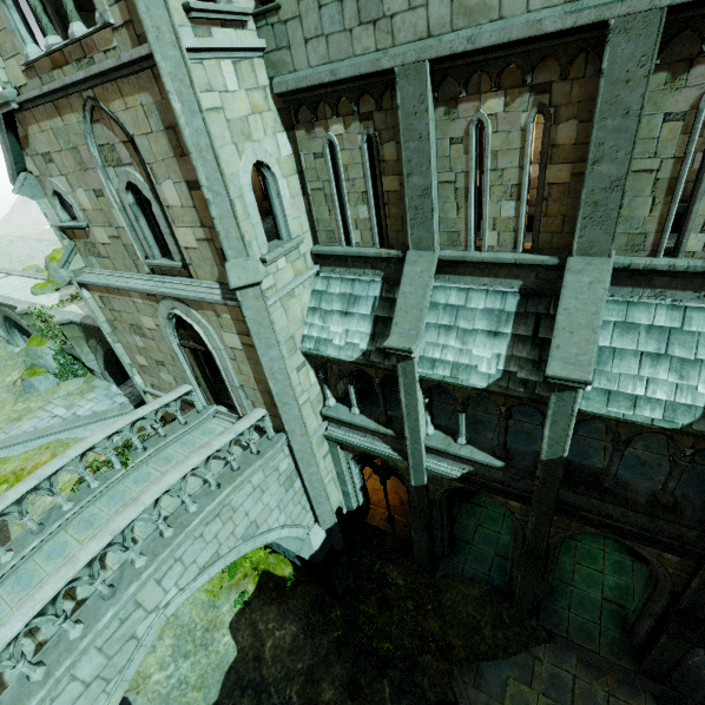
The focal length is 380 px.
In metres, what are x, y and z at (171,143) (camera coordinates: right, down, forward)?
(-3.46, -4.01, 7.19)

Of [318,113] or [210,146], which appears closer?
[210,146]

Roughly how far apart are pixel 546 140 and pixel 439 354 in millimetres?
4413

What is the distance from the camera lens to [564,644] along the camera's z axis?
1107cm

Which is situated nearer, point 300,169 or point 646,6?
point 646,6

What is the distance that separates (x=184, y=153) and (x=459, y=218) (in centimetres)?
554

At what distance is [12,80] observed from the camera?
8.52 metres

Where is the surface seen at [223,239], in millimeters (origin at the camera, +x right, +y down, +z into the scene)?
(-2644, -2313, 7718)

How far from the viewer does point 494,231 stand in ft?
24.8

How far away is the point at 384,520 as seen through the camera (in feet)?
46.8

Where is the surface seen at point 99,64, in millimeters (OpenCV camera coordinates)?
(-4566, -5210, 6773)

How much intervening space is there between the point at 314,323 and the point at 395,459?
4550 mm

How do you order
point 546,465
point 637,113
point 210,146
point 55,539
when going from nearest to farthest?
point 637,113 → point 210,146 → point 546,465 → point 55,539

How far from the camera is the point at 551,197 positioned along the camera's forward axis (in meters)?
6.73

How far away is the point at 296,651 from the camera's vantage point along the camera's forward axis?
12.1 metres

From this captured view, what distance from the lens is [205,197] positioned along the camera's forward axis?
7.26m

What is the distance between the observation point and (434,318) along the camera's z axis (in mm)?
8604

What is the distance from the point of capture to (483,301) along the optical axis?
26.6ft

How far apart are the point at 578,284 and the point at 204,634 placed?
50.2 feet

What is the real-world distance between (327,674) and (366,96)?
1542 cm

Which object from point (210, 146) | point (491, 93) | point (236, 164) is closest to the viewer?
point (491, 93)

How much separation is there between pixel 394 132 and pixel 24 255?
314 feet

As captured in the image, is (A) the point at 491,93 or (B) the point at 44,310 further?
(B) the point at 44,310
